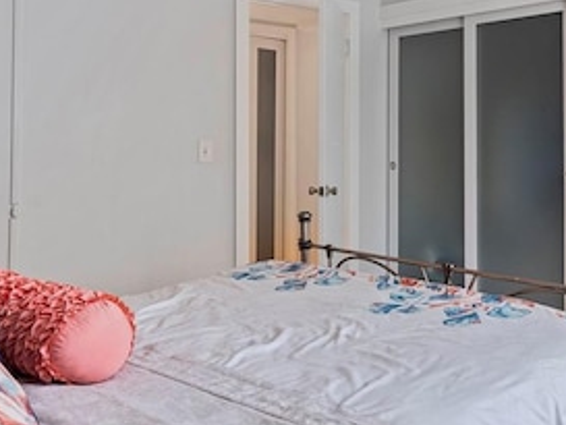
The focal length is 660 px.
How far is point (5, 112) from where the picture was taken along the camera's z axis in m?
3.14

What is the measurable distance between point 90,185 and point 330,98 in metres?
1.46

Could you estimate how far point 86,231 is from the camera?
134 inches

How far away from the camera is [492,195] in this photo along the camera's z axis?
3.89 meters

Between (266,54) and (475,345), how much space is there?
3728 mm

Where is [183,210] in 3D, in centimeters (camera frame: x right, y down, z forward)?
(-51, -3, 369)

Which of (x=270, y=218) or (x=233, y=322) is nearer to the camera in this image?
(x=233, y=322)

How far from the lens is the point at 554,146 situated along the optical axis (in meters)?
3.52

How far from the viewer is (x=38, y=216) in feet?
10.7

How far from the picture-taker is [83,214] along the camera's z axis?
133 inches

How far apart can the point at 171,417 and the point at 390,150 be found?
3.46 m

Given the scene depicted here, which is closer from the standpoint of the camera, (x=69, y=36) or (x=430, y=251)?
(x=69, y=36)

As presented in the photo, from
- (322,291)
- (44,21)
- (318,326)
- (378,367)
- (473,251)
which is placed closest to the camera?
(378,367)

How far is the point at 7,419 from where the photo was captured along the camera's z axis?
2.94ft

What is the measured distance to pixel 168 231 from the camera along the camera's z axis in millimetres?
3651

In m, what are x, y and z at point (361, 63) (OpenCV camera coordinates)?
(0.54, -1.01, 4.35)

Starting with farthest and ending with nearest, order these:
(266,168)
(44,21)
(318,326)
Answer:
(266,168), (44,21), (318,326)

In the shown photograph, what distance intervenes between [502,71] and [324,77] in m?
1.08

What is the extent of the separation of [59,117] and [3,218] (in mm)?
518

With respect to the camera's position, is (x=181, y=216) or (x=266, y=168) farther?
(x=266, y=168)

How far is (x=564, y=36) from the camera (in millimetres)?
3383

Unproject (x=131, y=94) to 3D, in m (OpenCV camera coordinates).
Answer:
(-0.75, -0.62, 3.47)

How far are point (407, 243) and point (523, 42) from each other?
1582 mm
